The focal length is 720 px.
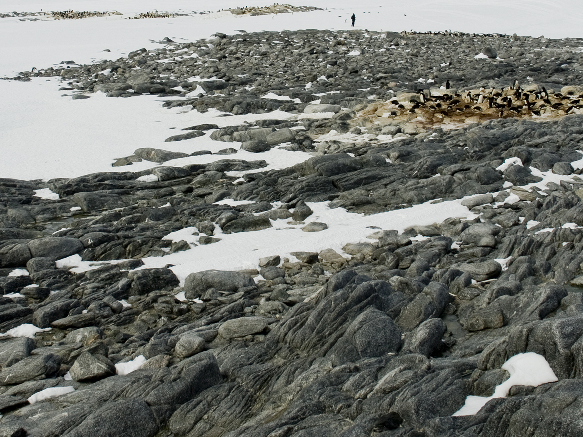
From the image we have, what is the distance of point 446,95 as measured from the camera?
80.0ft

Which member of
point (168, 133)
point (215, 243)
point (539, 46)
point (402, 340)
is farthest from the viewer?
point (539, 46)

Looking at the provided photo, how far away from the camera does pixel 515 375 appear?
7.86 meters

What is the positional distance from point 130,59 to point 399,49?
1432 cm

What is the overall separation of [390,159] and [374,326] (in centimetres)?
1000

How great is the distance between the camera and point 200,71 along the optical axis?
1305 inches

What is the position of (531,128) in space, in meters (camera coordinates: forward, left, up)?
(20.78, -7.18, 2.70)

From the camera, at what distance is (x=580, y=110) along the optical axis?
2352 cm

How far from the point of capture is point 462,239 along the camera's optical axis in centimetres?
1357

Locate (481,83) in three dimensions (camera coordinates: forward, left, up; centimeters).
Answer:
(2931, -800, 569)

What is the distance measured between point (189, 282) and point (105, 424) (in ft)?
13.8

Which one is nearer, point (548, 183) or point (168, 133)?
point (548, 183)

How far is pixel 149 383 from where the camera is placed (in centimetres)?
916

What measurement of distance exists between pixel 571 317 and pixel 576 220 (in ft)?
18.5

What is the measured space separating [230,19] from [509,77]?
27780 millimetres

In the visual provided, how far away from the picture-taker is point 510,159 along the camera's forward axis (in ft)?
59.1

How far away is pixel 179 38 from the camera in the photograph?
143 ft

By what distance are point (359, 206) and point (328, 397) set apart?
8348 mm

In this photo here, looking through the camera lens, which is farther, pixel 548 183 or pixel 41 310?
pixel 548 183

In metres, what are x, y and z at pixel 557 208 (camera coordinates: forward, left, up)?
(14.25, -5.46, 0.20)

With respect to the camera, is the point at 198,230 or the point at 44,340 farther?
the point at 198,230

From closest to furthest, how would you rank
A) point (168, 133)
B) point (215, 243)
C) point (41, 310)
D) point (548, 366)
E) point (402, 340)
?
point (548, 366)
point (402, 340)
point (41, 310)
point (215, 243)
point (168, 133)

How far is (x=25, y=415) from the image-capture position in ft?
30.0
